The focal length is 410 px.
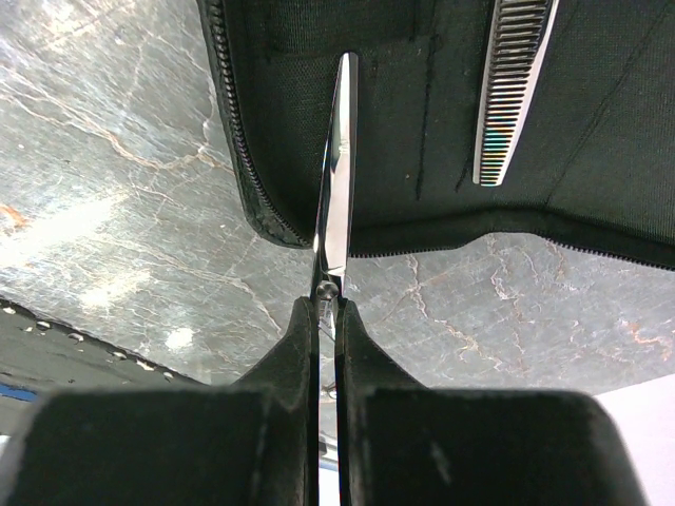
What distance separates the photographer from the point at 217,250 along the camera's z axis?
0.15 metres

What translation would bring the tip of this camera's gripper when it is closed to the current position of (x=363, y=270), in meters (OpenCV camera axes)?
(0.014, -0.014, 0.030)

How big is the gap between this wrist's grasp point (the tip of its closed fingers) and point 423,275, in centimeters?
6.1

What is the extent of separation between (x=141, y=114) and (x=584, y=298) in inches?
10.07

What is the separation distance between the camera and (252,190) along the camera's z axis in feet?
0.42

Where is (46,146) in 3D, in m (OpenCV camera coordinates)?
(-0.074, -0.028, 0.105)

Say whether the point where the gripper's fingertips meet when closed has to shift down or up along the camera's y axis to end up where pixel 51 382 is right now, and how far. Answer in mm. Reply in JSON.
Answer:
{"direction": "down", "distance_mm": 44}

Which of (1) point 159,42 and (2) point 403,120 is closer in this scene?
(1) point 159,42

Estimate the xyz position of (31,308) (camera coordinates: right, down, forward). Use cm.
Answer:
(-11.7, 2.1, 15.7)

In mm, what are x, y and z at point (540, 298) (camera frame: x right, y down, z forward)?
(118, 26, 237)

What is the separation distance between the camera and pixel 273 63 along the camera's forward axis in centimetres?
9.8

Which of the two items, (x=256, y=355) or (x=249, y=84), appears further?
(x=256, y=355)

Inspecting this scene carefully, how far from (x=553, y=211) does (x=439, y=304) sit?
8.2 centimetres

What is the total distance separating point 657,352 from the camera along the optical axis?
0.39 metres

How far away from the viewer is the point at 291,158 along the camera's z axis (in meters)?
0.12

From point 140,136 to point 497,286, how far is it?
17.9 centimetres

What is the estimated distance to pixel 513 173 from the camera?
0.447ft

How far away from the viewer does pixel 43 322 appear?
0.17 meters

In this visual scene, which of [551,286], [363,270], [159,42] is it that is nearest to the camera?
[159,42]

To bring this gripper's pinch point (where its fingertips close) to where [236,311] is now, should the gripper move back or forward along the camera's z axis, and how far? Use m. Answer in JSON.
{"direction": "forward", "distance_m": 0.038}

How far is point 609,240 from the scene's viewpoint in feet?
0.53

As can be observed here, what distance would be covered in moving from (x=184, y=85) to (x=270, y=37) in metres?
0.02

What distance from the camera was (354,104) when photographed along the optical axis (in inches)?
4.21

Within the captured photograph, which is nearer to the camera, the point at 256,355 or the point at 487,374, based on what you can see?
the point at 256,355

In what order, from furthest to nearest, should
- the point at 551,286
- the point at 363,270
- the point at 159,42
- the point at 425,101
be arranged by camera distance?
1. the point at 551,286
2. the point at 363,270
3. the point at 425,101
4. the point at 159,42

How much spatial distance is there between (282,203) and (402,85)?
5.1 cm
